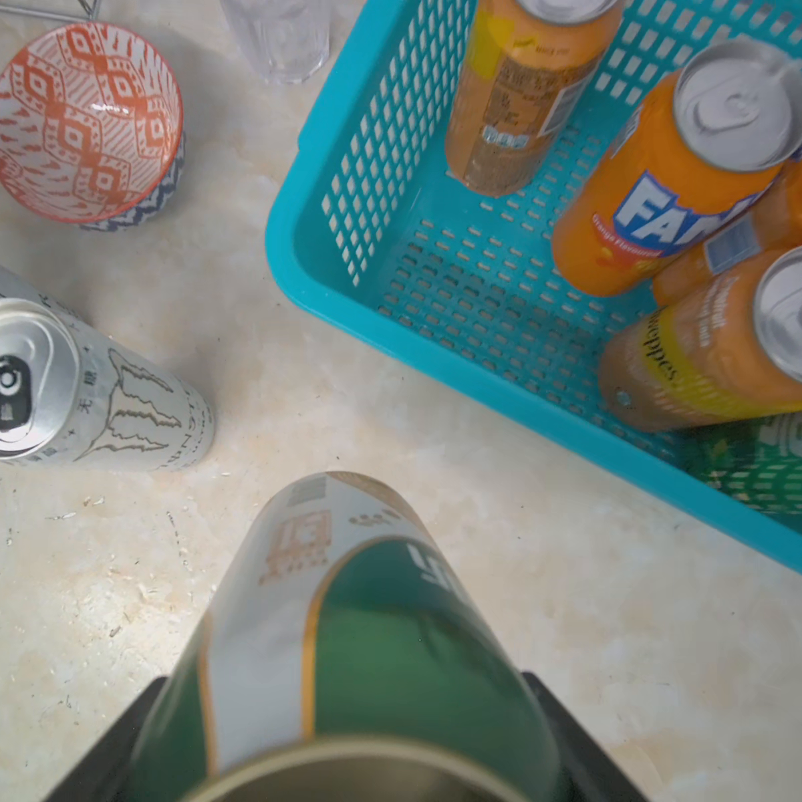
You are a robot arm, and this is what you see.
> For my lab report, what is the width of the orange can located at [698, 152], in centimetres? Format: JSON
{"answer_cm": 5.9}
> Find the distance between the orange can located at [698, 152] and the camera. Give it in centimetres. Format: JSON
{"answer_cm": 17.8}
